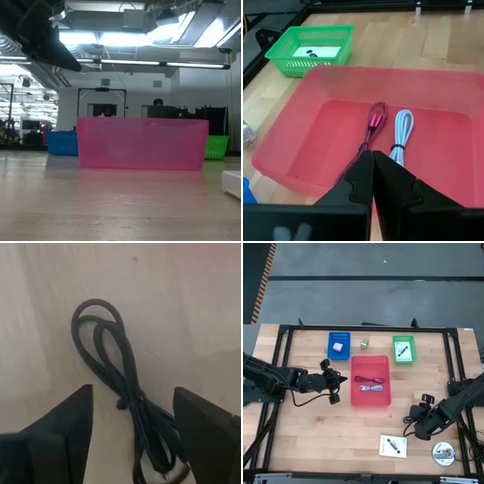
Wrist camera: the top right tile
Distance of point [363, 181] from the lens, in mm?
It's roughly 71 millimeters from the lens.
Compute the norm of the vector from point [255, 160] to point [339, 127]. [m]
I get 0.135 meters.
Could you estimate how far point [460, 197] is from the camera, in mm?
250 millimeters from the camera.
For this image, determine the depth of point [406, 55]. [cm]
Estimated at 43.4 centimeters.
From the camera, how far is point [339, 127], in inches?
I'd say 13.2 inches.
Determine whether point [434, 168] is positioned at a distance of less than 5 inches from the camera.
No.
